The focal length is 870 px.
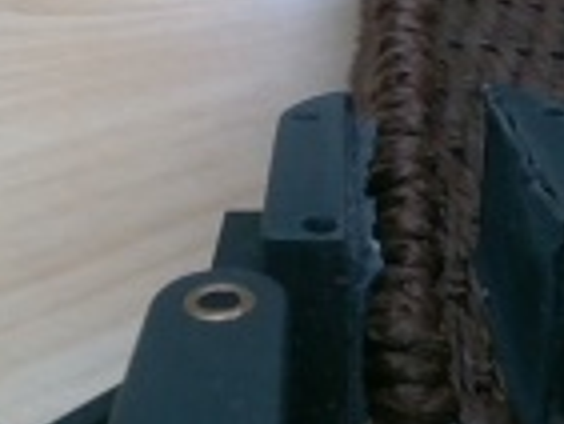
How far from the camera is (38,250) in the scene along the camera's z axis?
0.235 meters

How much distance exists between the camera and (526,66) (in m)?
0.273

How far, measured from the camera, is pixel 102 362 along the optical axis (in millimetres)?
218

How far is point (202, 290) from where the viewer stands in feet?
0.246

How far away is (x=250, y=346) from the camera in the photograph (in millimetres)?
68

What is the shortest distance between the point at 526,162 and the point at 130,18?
0.726 feet

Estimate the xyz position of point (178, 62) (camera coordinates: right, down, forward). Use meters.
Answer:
(-0.033, -0.049, 0.279)

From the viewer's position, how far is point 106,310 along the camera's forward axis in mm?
226

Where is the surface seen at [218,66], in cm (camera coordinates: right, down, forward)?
(-2.0, -4.8, 27.9)

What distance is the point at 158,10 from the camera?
11.51 inches

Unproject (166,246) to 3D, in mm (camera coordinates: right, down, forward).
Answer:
(-31, 8, 238)

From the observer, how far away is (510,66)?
0.273m

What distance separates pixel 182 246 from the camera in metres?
0.239
